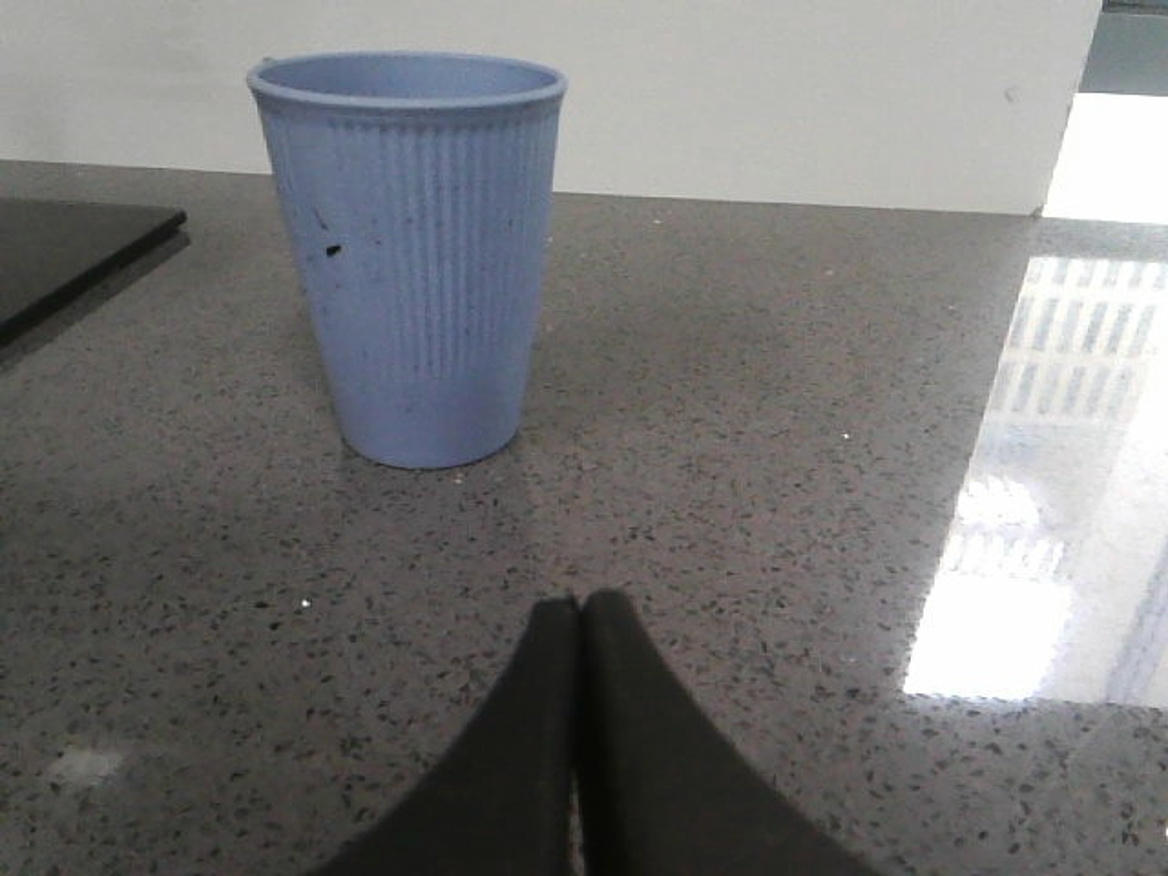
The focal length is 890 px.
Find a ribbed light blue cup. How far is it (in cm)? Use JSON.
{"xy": [411, 156], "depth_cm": 20.9}
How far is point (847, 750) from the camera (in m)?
0.184
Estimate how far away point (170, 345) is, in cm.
33.8
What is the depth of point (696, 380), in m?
0.330
